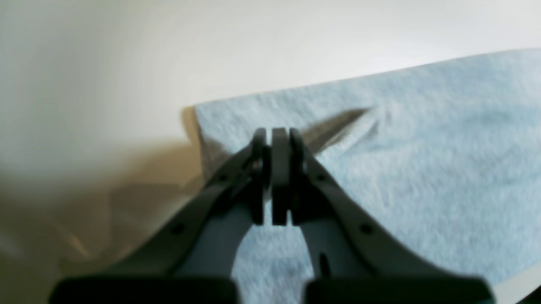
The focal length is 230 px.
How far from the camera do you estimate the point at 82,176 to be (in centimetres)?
16.4

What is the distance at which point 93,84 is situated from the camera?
15.6 centimetres

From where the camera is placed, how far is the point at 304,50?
6.25 inches

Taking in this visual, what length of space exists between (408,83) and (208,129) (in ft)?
0.486

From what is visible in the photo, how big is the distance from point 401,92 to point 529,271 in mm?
204

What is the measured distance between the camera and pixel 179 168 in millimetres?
167

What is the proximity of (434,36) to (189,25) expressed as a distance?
171 mm

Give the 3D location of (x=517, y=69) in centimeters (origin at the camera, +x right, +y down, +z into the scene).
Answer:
(18.0, -6.3, 16.6)

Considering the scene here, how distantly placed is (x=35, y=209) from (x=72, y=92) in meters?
0.092

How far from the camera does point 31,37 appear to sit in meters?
0.150

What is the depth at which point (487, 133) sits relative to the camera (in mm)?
174

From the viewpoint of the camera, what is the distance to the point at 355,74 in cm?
16.3

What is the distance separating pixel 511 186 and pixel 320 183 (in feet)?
0.680

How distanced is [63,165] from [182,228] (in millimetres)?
159

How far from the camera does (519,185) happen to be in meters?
0.186

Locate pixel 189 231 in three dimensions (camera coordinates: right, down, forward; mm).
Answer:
(-23, 21, 62)

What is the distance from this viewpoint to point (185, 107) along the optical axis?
0.161 meters

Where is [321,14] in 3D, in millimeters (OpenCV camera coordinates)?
(31, -96, 156)
